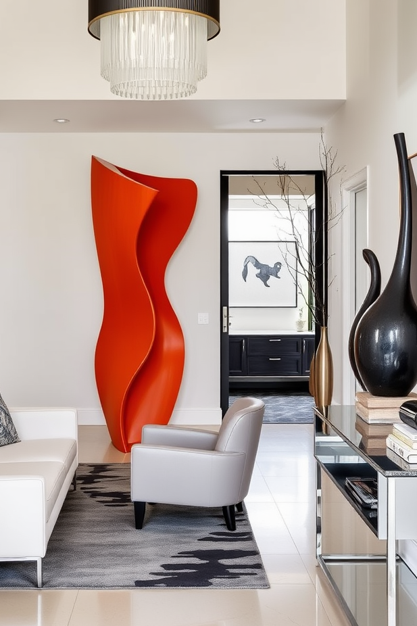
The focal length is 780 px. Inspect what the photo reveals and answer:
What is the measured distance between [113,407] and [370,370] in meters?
3.53

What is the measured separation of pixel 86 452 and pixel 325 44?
12.0 feet

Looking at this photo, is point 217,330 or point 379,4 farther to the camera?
point 217,330

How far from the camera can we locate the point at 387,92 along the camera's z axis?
15.7 feet

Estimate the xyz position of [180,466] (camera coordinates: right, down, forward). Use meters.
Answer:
(-0.15, 0.80, 4.11)

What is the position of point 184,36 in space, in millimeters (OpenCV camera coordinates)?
(-108, -1254, 3557)

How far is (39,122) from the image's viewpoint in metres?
6.69

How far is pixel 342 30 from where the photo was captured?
5.91 metres

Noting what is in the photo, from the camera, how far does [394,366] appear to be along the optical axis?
316 cm

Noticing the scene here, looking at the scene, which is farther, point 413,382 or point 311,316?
point 311,316

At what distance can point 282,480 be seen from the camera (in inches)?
210

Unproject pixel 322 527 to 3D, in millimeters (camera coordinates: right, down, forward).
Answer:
(580, 1099, 4033)

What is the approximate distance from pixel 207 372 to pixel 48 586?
4.02m

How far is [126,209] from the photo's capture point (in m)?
6.10

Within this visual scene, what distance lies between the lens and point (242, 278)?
10633mm

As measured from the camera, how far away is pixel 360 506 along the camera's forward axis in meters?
3.03

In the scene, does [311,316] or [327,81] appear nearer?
[327,81]

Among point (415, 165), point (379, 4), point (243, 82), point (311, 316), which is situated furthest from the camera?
point (311, 316)

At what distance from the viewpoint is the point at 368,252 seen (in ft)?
11.7

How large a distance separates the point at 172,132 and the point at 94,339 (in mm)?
2046

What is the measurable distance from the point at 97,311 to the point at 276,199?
425 cm

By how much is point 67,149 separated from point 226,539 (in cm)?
432

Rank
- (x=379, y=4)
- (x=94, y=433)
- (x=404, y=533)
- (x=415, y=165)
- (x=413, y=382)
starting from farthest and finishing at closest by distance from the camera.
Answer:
(x=94, y=433), (x=379, y=4), (x=415, y=165), (x=413, y=382), (x=404, y=533)
